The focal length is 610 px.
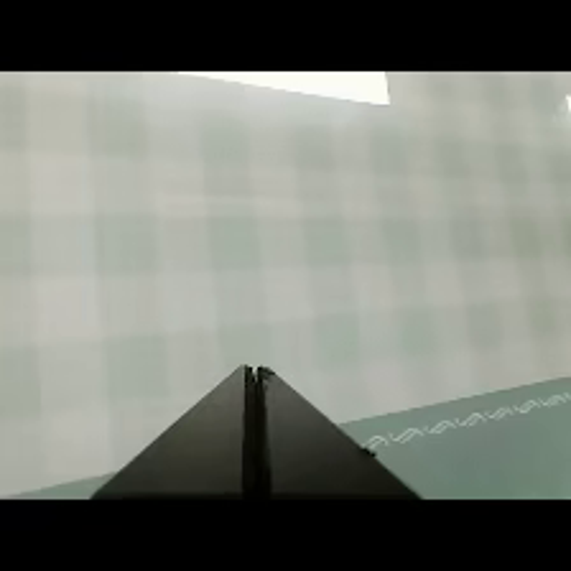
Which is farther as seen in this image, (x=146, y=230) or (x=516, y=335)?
(x=516, y=335)

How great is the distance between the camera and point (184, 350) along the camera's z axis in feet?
1.33

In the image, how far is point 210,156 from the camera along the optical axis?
1.458 feet

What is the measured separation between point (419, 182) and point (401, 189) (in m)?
0.02

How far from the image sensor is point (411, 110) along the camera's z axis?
55.1 centimetres

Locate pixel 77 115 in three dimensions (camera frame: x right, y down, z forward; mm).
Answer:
(-124, -118, 403)

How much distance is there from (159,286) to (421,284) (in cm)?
22.9

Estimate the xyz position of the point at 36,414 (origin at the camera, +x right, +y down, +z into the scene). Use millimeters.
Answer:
(-133, 69, 356)

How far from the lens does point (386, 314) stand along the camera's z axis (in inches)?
19.30

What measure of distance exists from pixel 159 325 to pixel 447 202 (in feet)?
0.96

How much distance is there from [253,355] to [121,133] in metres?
0.18

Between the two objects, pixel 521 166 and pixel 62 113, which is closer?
pixel 62 113

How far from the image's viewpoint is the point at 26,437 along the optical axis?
1.151 feet

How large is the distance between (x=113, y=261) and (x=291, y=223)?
142 millimetres

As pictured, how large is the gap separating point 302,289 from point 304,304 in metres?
0.01

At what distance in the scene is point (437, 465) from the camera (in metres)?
0.48

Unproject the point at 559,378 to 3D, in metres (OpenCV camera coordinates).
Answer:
(0.271, 0.077, 0.566)

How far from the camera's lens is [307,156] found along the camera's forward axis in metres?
0.49

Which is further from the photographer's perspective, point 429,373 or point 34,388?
point 429,373

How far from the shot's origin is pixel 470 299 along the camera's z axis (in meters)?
0.54

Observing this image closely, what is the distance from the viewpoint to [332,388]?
0.45 m
